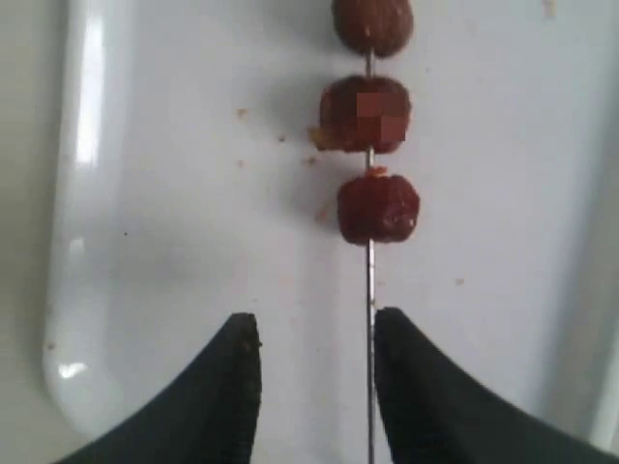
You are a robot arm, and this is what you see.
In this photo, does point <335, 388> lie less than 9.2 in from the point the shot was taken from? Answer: Yes
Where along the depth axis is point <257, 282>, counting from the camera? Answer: Approximately 16.7 cm
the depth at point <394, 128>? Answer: Approximately 13.8 cm
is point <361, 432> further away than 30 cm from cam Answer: No
